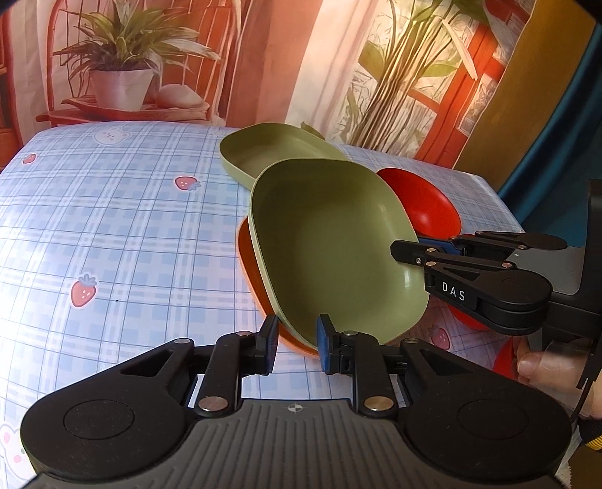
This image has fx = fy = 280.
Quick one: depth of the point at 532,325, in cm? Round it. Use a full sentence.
Measured from the camera, the point at 532,325 is 10 cm away.
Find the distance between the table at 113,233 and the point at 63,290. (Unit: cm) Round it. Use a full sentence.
distance from the table at 113,233 to the point at 63,290 is roughly 7 cm
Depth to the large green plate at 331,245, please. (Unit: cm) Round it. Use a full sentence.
The range from the camera to the large green plate at 331,245 is 21 cm.
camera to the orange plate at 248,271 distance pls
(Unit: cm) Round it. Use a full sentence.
Looking through the camera, the orange plate at 248,271 is about 20 cm away.
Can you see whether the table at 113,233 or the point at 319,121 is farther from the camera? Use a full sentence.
Of the table at 113,233 and the point at 319,121, the camera is farther from the point at 319,121.
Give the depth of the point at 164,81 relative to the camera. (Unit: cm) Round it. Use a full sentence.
The camera is separated from the point at 164,81 by 39 cm.
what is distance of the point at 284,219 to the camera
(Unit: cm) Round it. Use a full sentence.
The point at 284,219 lies at roughly 20 cm from the camera.
